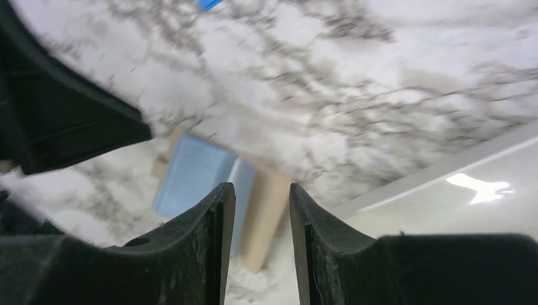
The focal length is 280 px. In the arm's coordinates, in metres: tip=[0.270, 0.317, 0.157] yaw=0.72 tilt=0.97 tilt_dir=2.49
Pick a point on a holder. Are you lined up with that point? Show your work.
Holder: at (266, 203)
Where the gripper would land if lowered vertically: (304, 181)
Gap right in the image ~ -0.034 m
Gap up in the image ~ -0.022 m
Image right, in the arm's axes = (cos(yaw), sin(yaw)) = (cos(0.72), sin(0.72)) = (0.752, 0.659)
Image up, in the arm's axes = (-sin(yaw), cos(yaw)) = (-0.659, 0.752)
Move = gap right * image right + gap up * image up = -0.034 * (0.752, 0.659) + (-0.022) * (-0.659, 0.752) = (-0.011, -0.039) m
New position = tip + move = (0.270, 0.317) + (-0.011, -0.039) = (0.259, 0.278) m
Length of the move = sqrt((-0.011)**2 + (-0.039)**2) = 0.041 m
Lined up (within 0.02 m)? 0.041 >= 0.02, so no
